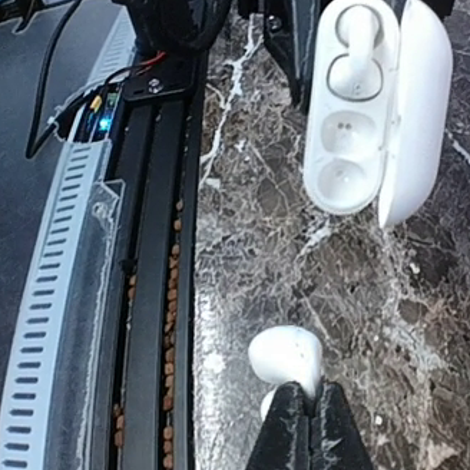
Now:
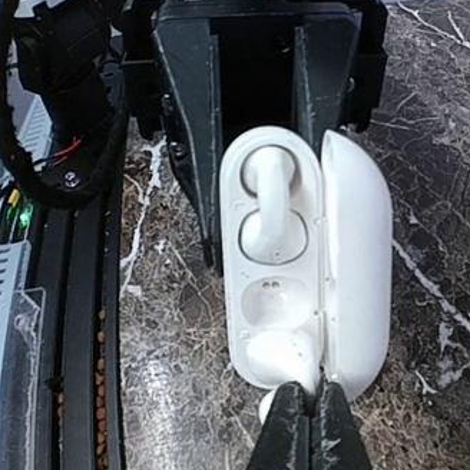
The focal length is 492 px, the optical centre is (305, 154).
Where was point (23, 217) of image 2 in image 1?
[103, 122]
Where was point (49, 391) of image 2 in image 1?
[122, 273]
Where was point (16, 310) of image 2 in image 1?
[94, 199]
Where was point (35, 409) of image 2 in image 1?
[106, 288]
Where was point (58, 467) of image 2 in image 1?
[123, 344]
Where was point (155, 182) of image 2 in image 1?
[236, 91]
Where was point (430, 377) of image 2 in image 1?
out of view
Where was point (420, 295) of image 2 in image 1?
out of view
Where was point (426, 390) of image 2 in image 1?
out of view
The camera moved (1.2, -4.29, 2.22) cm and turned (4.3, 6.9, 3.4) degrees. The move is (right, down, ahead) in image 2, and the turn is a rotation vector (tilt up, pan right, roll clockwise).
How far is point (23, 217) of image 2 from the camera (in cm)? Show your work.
In image 1: (103, 122)
Lens distortion: too large to triangulate
Depth by eye ≈ 37.8 cm
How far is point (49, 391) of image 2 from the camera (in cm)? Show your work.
In image 1: (122, 273)
Lens distortion: too large to triangulate
Depth by eye ≈ 25.9 cm
